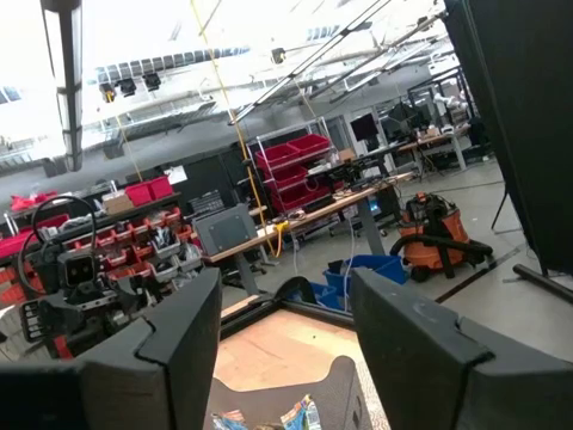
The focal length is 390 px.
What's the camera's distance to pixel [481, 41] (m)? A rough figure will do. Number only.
2.1

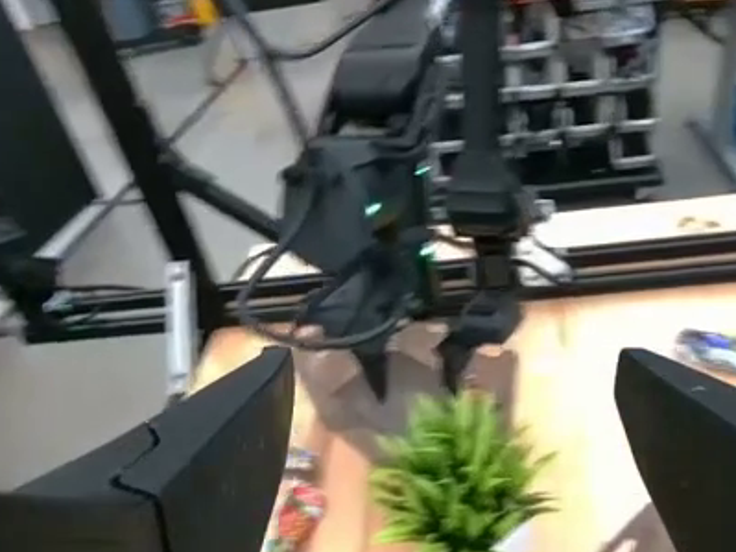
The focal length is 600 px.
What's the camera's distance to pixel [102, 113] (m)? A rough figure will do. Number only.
0.6

